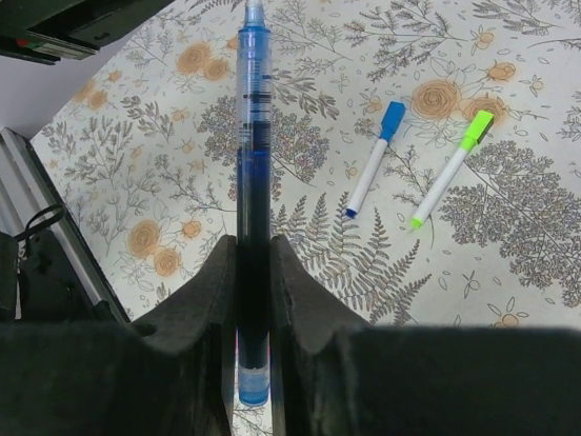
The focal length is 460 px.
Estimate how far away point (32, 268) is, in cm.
48.5
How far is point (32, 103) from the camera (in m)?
0.64
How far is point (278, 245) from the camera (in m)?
0.13
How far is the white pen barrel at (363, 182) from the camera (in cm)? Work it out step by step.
Physical size ≈ 7.2 cm
Edge pixels: (349, 215), (384, 139)
Apparent size = √((384 - 349)² + (215 - 139)²) = 84 px
Depth = focal length × physical size / apparent size = 460 × 7.2 / 84 = 39.4 cm
